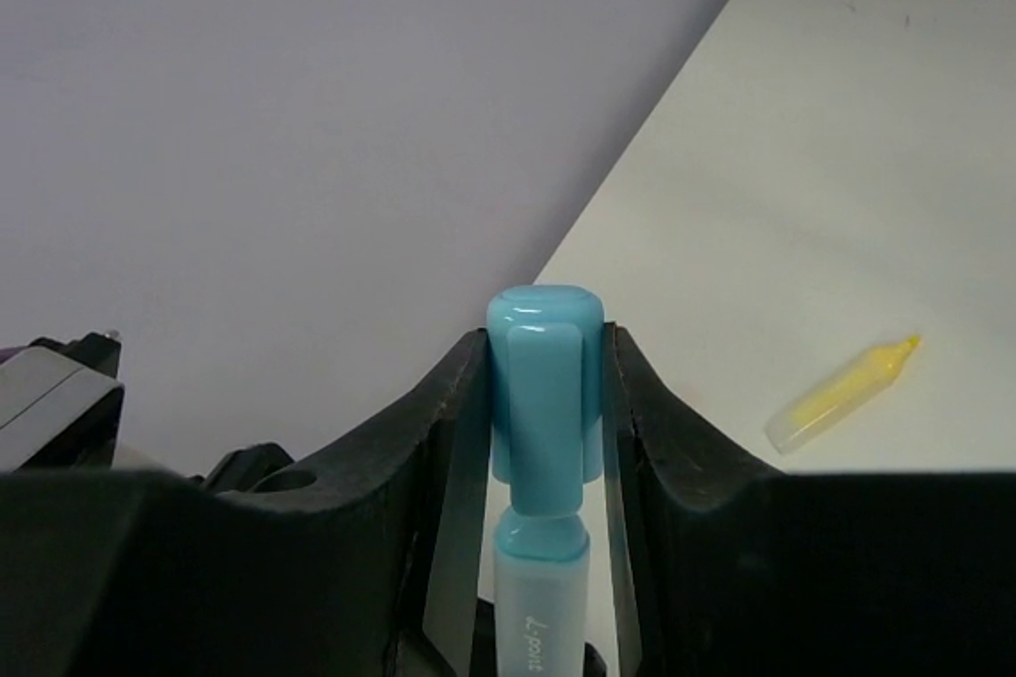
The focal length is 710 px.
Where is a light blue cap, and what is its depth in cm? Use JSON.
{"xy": [544, 328], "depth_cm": 13.4}
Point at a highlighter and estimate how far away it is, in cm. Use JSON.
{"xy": [877, 366], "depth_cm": 40.1}
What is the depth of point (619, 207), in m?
0.618
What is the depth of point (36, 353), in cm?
16.6
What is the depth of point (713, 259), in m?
0.526
